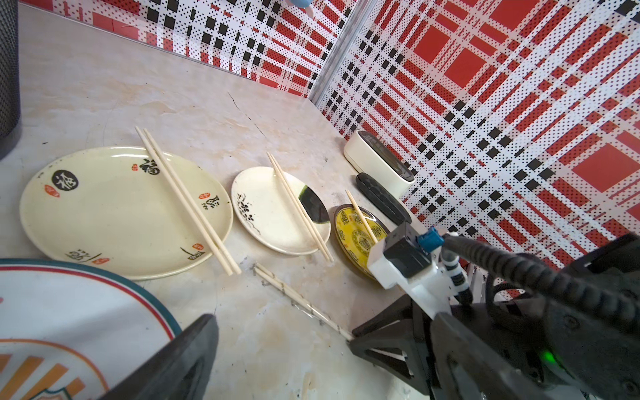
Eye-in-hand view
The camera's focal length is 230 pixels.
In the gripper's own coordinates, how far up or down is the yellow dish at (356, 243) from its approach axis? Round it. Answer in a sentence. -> Move 15 cm down.
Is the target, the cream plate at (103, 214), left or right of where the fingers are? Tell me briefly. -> Confirmed: left.
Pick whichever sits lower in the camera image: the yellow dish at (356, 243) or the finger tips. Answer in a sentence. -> In the camera image, the finger tips appear lower than the yellow dish at (356, 243).
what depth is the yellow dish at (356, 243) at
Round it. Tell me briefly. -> About 38 cm from the camera.
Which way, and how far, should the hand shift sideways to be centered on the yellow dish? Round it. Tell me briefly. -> Looks like 6 cm to the right.
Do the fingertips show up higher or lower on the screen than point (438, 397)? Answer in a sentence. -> In the picture, the fingertips appear higher than point (438, 397).
